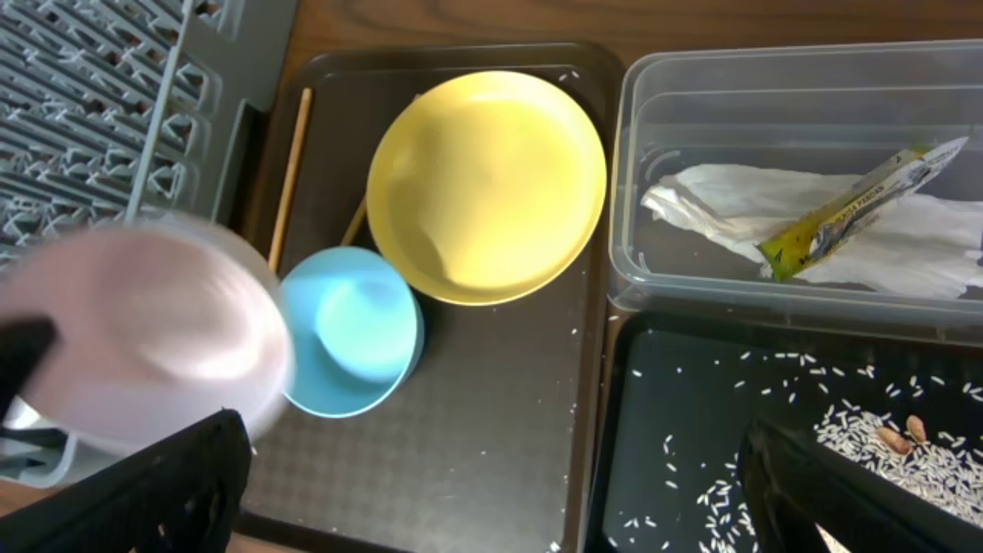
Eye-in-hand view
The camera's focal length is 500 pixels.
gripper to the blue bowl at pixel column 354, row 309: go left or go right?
left

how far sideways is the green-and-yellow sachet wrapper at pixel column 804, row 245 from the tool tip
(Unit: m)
0.189 right

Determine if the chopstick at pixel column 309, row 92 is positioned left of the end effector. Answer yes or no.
Yes.

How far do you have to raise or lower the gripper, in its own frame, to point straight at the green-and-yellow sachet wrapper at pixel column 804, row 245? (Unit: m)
0.036 down

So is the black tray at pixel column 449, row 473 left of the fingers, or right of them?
left

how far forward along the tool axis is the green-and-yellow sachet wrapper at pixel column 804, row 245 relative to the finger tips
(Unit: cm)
20.8

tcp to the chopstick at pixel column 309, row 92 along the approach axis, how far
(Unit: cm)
40.5

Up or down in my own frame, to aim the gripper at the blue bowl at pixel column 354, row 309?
down

